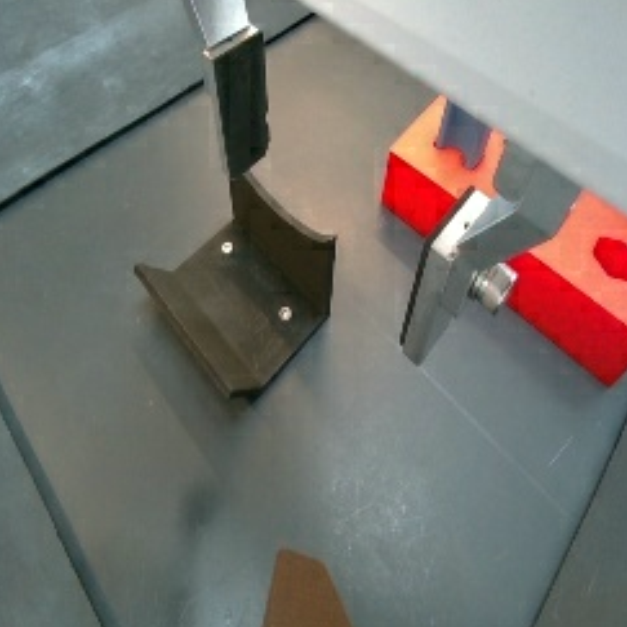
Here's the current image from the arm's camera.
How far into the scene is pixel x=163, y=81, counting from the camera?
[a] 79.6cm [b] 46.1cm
b
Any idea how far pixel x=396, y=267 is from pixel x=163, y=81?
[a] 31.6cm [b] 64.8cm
a
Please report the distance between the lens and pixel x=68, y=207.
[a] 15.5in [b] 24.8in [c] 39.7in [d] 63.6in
a
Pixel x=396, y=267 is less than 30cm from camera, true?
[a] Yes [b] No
b
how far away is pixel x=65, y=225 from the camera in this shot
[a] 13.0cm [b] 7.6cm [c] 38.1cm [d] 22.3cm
c
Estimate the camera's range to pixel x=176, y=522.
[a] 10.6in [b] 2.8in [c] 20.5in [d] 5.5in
a
